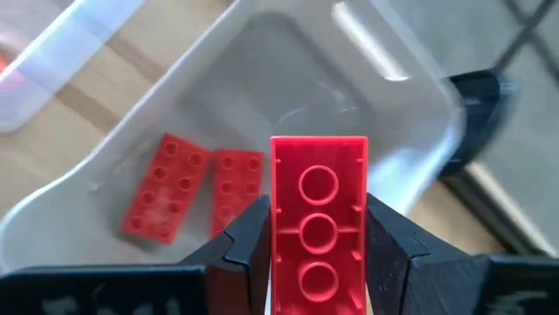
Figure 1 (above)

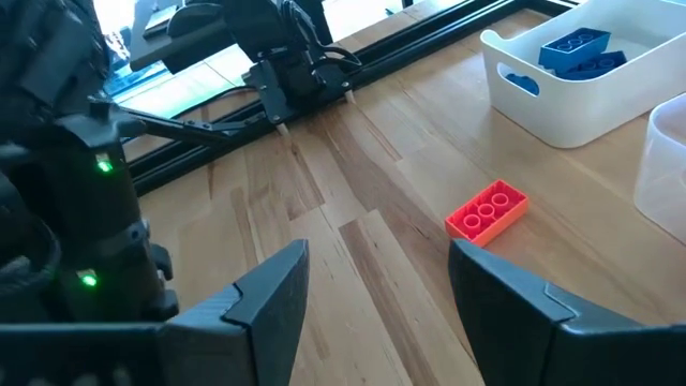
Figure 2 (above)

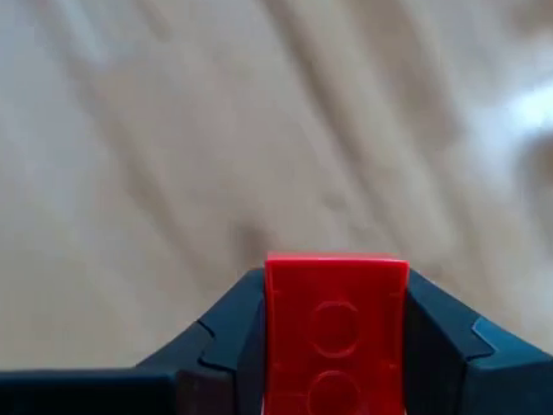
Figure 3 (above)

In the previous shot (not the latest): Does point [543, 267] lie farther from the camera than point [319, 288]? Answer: No.
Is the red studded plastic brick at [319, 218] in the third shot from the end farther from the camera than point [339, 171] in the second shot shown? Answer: No.
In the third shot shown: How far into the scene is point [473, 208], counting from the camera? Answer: 245 mm.
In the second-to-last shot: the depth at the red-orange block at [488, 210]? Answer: 296 mm.
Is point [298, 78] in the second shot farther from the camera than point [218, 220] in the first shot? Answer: Yes.
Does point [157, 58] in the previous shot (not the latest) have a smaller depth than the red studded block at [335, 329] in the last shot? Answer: No.
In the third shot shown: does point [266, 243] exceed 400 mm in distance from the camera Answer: No.
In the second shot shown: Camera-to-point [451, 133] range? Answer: 397 mm.
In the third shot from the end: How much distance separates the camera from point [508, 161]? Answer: 316 mm.
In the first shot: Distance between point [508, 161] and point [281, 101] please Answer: 279 mm.
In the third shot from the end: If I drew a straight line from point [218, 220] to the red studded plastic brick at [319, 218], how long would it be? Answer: 109 mm.
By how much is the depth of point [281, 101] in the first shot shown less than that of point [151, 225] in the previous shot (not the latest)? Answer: 233 mm.
